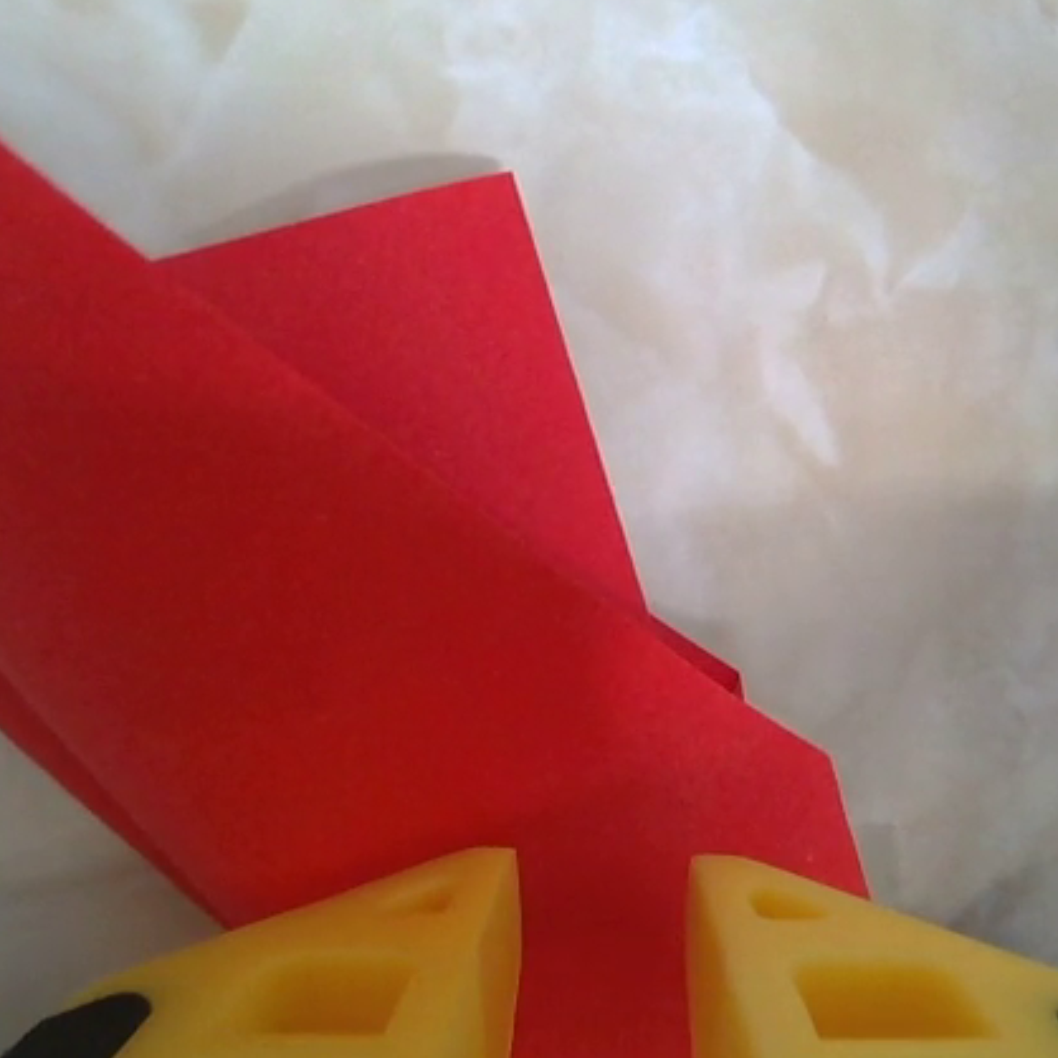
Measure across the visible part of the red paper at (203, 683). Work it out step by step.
True size ~ 3.7 cm
Endpoints: (106, 814), (384, 443)
Apparent size = sqrt((384 - 106)**2 + (814 - 443)**2) = 464 px
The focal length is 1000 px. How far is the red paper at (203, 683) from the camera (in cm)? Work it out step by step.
Distance = focal length * true size / apparent size = 1000 * 3.7 / 464 = 8.0 cm
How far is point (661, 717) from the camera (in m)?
0.103
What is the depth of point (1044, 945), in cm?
16.8
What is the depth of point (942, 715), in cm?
14.7
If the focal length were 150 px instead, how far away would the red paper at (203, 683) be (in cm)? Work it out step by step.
Distance = focal length * true size / apparent size = 150 * 3.7 / 464 = 1.2 cm
